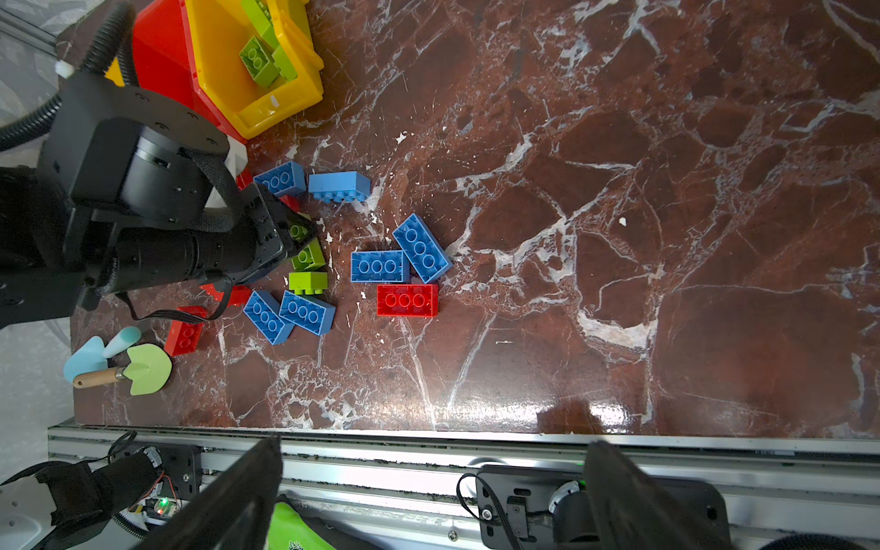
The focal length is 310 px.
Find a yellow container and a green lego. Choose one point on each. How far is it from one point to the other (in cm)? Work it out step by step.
Yellow container: pixel (255, 107), depth ≈ 37.1 cm
Green lego: pixel (310, 281), depth ≈ 35.8 cm
Gap in the image plane ≈ 20.7 cm
Depth gap = 37.1 - 35.8 = 1.3 cm
Total distance = sqrt(gap in the image plane^2 + depth gap^2) = sqrt(20.7^2 + 1.3^2) = 20.7 cm
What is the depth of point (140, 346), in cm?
49.3
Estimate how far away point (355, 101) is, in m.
0.376
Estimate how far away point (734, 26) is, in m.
0.255
